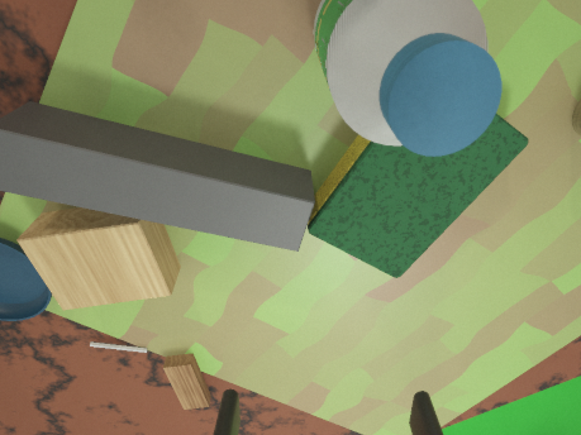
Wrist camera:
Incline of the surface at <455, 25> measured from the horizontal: 62 degrees
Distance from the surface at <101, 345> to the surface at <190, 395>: 85 mm
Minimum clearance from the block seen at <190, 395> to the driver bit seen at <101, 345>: 16 mm
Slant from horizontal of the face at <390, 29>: 61 degrees
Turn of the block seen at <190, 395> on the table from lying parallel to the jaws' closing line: 82 degrees
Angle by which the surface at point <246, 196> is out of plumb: 90 degrees
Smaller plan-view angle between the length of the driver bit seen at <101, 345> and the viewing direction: 77 degrees
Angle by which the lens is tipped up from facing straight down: 31 degrees
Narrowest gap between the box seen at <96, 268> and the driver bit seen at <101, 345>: 64 mm
